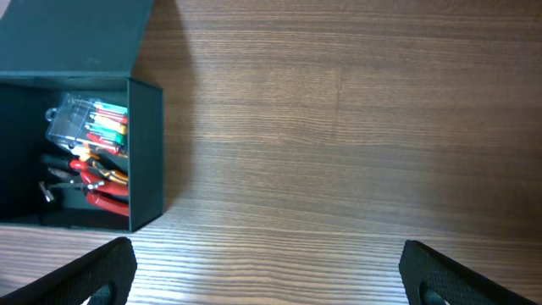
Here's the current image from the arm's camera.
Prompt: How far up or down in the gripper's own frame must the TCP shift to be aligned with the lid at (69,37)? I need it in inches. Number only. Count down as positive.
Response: -2.4

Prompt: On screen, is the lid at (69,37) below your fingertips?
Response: no

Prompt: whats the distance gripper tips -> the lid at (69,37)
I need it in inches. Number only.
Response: 14.9

